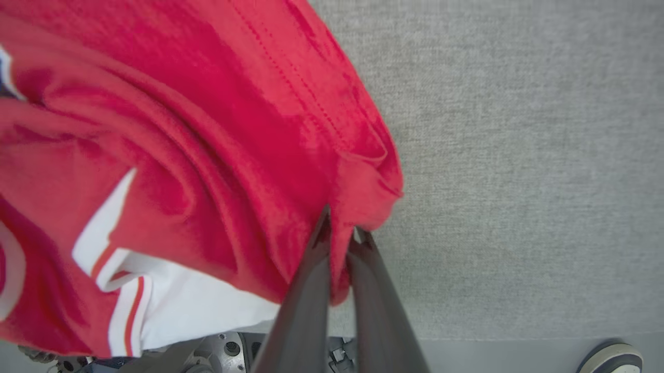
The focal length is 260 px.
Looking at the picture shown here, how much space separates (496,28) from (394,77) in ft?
0.136

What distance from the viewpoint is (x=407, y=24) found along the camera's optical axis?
9.8 centimetres

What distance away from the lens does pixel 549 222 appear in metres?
0.110

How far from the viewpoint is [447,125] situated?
10.8 centimetres

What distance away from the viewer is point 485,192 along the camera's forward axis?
113 mm

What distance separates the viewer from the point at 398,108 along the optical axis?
10.8cm

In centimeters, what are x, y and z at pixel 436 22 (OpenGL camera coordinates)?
(4.1, 6.3, -9.7)

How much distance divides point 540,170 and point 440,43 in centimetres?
6.9

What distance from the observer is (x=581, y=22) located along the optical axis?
0.297ft

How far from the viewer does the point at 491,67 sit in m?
0.099

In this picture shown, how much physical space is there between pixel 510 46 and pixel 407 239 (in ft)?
0.297

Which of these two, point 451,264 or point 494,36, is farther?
point 451,264

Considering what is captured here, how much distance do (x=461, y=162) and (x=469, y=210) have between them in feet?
0.075

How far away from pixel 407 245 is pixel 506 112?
0.072 meters

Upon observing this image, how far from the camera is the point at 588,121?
0.330ft

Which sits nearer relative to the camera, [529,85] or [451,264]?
[529,85]

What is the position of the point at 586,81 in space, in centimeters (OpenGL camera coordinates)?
(10.2, 4.2, -9.6)

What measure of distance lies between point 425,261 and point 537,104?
83mm

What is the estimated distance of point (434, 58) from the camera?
0.330 ft

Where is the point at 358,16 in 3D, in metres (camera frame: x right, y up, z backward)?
(0.011, 0.067, -0.099)
